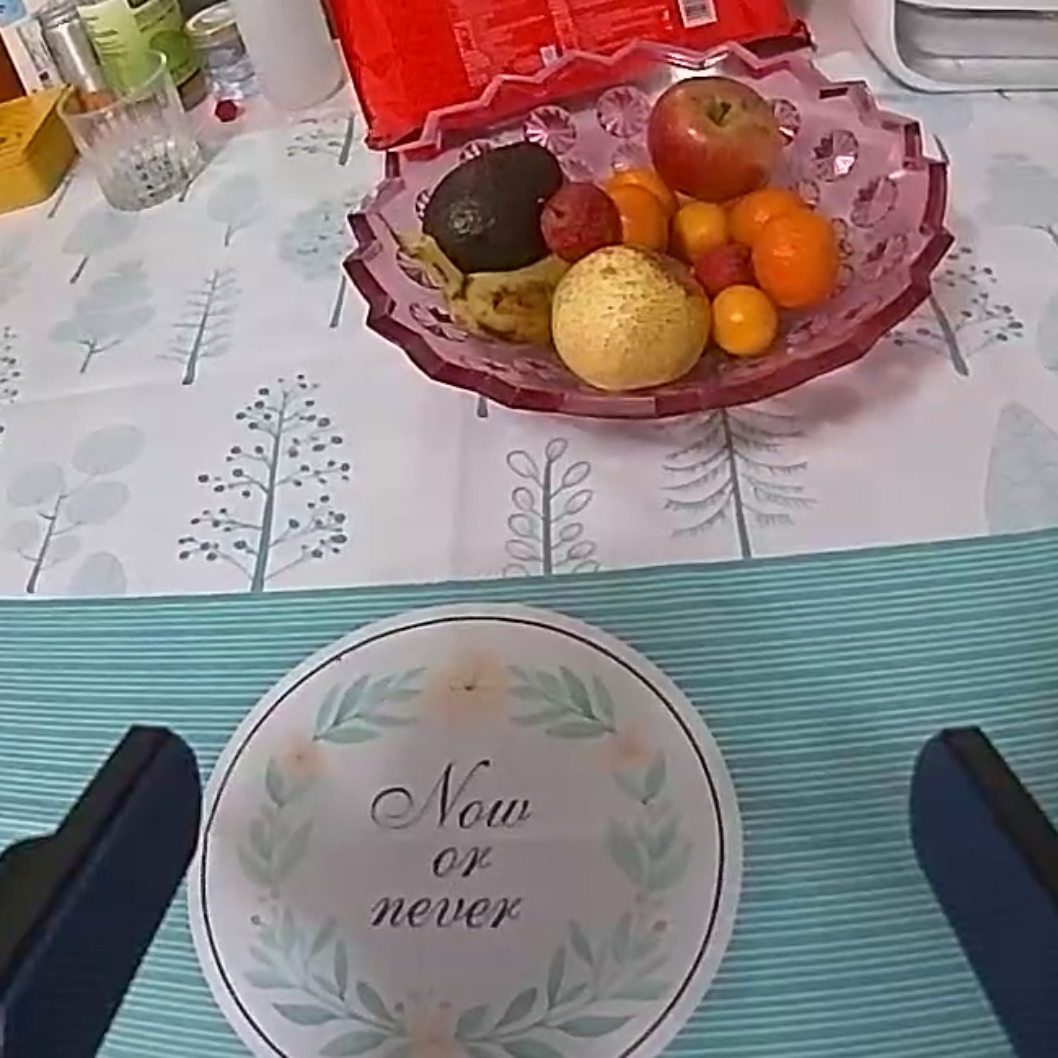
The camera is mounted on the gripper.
Operator: Compared to the yellow pear-like fruit seen at (628,315), which way vertically is the red apple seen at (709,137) in the image, down or up?
Robot: up
Operator: Is the red apple too wide to fit in the gripper, which opens to 1.5 inches? (Y/N)
Robot: Y
Operator: In which horizontal direction must the red apple be translated to be centred in the frame?
Robot: left
